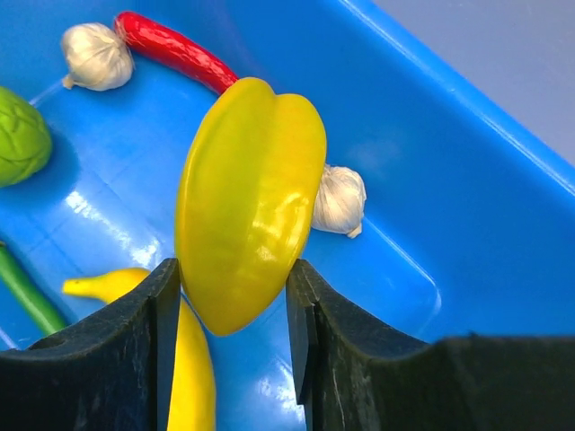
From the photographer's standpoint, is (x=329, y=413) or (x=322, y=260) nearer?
(x=329, y=413)

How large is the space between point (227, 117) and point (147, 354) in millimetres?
82

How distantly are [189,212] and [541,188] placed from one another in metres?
0.17

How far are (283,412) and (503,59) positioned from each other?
27.6 cm

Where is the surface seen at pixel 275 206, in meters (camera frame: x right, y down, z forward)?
(-0.004, -0.003, 0.133)

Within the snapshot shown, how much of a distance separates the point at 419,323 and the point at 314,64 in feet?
0.63

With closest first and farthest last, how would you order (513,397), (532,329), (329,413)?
(513,397)
(329,413)
(532,329)

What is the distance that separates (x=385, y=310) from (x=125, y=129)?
23.5 centimetres

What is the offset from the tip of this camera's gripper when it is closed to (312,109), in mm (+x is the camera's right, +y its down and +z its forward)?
(29, -60, 3)

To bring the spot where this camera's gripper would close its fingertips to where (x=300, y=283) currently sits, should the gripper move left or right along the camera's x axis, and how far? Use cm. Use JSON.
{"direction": "right", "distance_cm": 2.3}

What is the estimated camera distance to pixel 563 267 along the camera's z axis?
8.23 inches

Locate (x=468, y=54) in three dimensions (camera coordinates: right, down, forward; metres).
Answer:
(0.120, -0.107, 0.269)

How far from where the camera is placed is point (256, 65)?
0.904ft

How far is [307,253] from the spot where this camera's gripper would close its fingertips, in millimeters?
142

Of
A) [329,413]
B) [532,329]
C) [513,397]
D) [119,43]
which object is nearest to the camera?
[513,397]

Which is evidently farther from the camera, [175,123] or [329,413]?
[175,123]

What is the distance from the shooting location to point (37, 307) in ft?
0.77

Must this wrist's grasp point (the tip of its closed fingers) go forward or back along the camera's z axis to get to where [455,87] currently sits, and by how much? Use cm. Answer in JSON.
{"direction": "forward", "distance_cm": 4.4}

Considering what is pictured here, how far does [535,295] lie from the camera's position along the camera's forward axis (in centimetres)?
22.6

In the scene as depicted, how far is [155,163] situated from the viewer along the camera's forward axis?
285 mm

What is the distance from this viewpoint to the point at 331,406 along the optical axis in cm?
7.7

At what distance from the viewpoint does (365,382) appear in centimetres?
5.4

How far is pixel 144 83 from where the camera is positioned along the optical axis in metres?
0.30

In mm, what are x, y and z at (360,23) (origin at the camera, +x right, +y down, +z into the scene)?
(36, -95, 196)

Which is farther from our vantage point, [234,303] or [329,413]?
[234,303]

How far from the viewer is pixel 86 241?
26.3 cm

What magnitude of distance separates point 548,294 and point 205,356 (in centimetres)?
19.5
